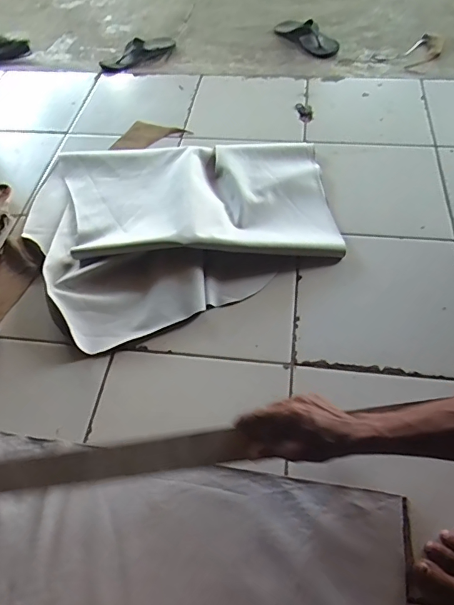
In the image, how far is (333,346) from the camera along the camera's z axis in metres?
0.728

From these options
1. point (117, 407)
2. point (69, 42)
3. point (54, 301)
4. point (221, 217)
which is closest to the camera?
point (117, 407)

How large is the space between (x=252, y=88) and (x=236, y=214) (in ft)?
1.536

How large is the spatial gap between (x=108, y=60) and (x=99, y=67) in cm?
5.3

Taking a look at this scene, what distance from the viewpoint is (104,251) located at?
843 millimetres

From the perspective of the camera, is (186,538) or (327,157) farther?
(327,157)

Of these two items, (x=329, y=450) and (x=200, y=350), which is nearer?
(x=329, y=450)

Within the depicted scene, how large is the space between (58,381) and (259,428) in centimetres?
35.0

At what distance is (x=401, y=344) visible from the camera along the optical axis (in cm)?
71.9

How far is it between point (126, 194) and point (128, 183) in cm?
3.5

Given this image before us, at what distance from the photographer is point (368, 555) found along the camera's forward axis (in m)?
0.553

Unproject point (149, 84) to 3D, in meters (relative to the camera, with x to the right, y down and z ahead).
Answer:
(-0.212, -0.599, 1.217)

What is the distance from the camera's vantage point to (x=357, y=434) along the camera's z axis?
0.528m

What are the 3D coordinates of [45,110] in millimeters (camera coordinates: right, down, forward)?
(-507, -534, 1235)

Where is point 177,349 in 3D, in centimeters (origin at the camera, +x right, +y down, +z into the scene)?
(-8.2, 7.8, 74.2)

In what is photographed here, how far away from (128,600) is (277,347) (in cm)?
40.5

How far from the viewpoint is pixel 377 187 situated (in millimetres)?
980

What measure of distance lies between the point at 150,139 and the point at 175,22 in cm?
70.9

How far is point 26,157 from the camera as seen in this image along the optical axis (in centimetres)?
105.8

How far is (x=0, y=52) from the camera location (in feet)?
4.389

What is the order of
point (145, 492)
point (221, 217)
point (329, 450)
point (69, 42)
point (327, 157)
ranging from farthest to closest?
point (69, 42) > point (327, 157) > point (221, 217) > point (145, 492) > point (329, 450)

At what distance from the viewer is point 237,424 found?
59.4cm

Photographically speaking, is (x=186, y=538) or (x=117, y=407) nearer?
(x=186, y=538)
